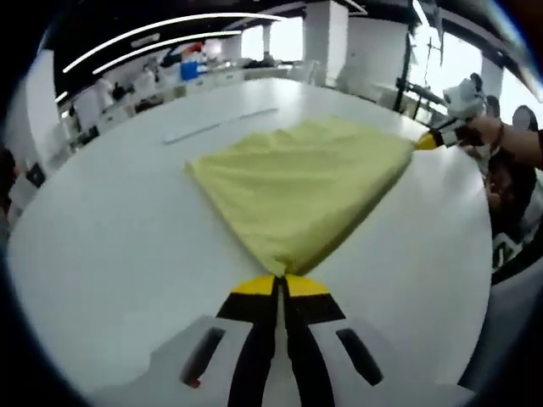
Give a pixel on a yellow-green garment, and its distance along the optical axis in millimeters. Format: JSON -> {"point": [305, 183], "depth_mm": 193}
